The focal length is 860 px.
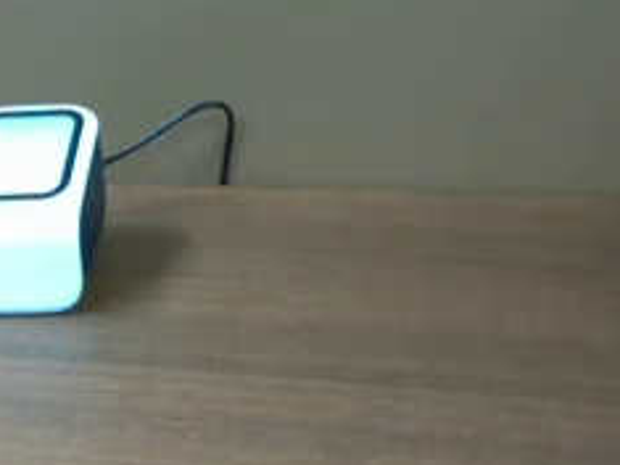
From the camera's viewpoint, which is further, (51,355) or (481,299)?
(481,299)

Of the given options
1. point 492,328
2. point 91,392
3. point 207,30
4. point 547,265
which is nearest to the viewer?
point 91,392

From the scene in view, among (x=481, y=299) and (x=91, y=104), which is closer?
(x=481, y=299)

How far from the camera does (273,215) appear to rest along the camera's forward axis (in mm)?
595

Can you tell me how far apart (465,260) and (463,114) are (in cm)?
12.0

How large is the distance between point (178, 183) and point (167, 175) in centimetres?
1.0

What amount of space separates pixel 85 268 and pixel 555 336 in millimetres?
260

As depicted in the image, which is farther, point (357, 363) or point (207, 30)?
point (207, 30)

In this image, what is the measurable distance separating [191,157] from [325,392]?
27.3 centimetres

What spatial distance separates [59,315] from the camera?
1.577ft

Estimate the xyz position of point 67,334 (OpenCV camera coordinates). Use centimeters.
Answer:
(-13.5, 5.6, 46.4)

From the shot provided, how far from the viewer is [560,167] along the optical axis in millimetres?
613

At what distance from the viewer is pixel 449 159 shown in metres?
0.617

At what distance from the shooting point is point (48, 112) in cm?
52.8

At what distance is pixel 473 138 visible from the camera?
608mm

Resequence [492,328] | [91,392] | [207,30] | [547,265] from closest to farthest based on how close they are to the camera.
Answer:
[91,392], [492,328], [547,265], [207,30]

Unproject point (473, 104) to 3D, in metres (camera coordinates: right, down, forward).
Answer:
(0.110, -0.088, 0.597)

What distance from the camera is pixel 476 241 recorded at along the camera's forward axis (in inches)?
21.78

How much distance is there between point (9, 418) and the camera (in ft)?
1.303

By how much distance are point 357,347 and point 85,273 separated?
0.163 metres

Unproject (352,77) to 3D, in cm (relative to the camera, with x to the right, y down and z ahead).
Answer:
(2.7, -10.6, 59.4)

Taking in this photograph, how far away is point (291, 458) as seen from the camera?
0.374 m

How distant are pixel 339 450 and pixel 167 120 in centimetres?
32.3
